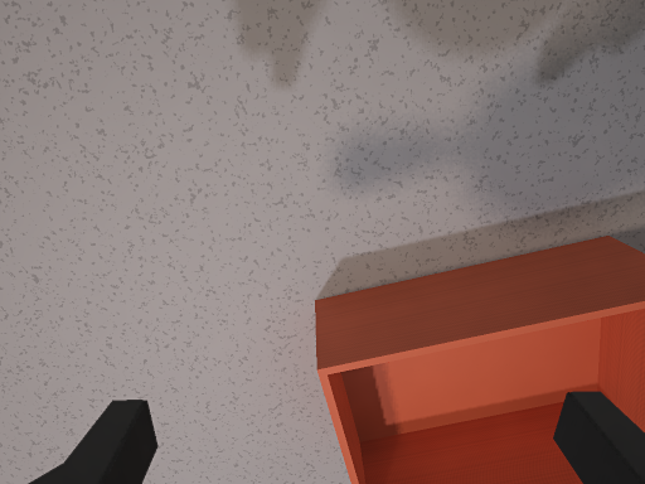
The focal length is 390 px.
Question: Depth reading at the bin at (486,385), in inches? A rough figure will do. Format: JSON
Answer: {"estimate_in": 11}

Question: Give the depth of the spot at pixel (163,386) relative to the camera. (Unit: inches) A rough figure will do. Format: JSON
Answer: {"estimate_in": 11}

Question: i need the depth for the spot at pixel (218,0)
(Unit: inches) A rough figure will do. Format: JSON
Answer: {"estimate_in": 8}

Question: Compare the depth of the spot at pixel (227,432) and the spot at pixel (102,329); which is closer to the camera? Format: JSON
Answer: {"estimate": "spot at pixel (102,329)"}

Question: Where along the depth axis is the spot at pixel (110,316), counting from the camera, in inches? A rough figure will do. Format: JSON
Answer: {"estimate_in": 10}

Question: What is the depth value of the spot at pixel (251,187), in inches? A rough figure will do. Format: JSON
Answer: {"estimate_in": 9}

